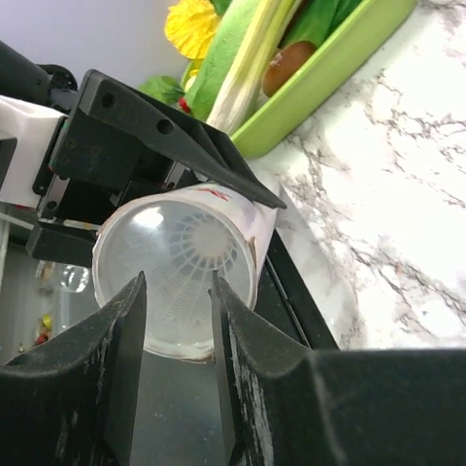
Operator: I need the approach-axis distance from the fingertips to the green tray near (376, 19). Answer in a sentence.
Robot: Along the tool axis, the green tray sits beyond the tool tip by 0.386 meters.
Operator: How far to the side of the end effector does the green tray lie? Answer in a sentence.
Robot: The left/right displacement of the green tray relative to the tool tip is 0.219 meters right.
